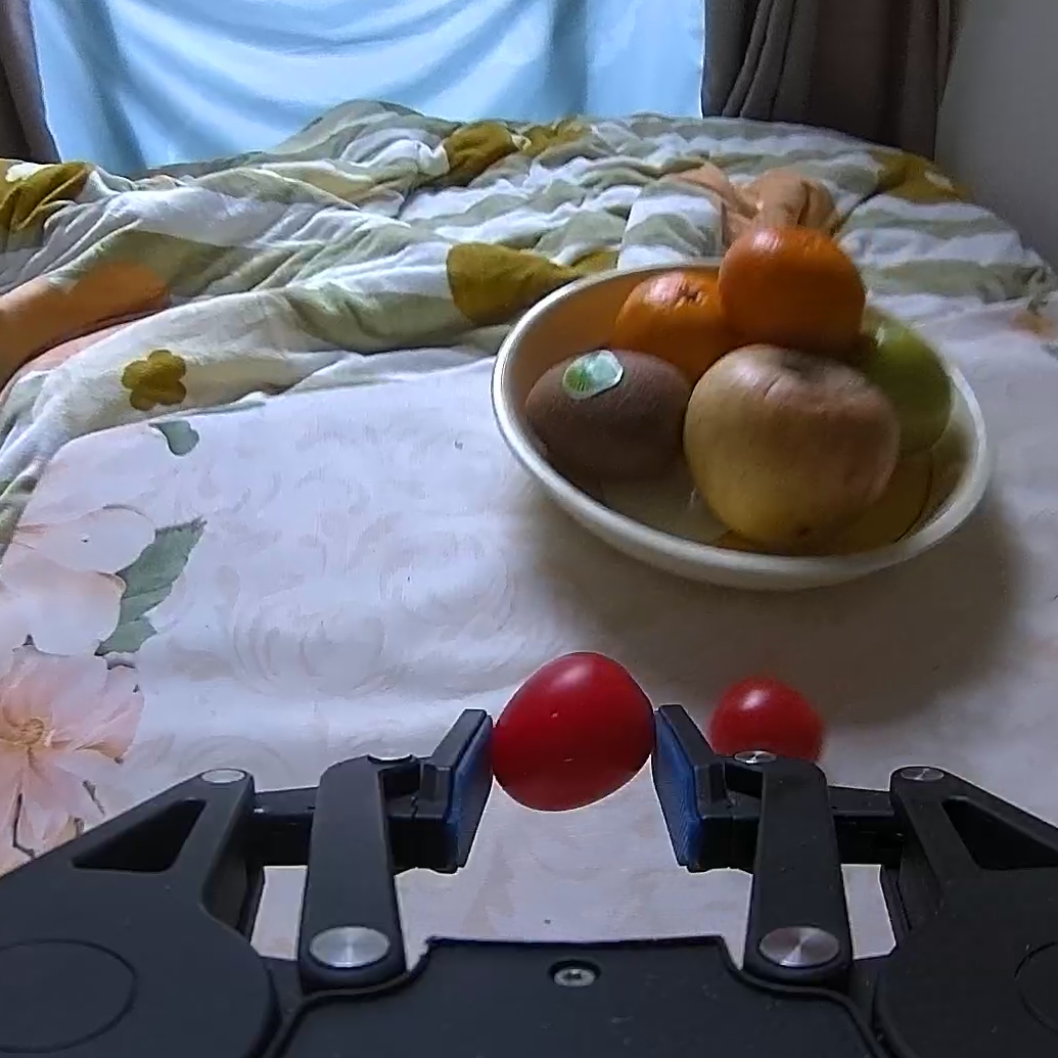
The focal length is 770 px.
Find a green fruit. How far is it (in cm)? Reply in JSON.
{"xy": [893, 355], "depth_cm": 26.0}
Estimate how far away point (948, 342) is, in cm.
37.2
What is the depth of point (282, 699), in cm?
22.9
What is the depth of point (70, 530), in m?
0.28
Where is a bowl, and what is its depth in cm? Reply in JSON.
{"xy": [951, 470], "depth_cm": 26.7}
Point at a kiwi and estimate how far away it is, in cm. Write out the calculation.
Pixel: (604, 414)
Edges: (599, 478), (611, 350)
Span in pixels = sqrt((611 - 599)^2 + (478 - 350)^2) = 129 px
True span ≈ 4.5 cm
Depth = focal length * true span / span in pixels = 770 * 4.5 / 129 = 26.9 cm
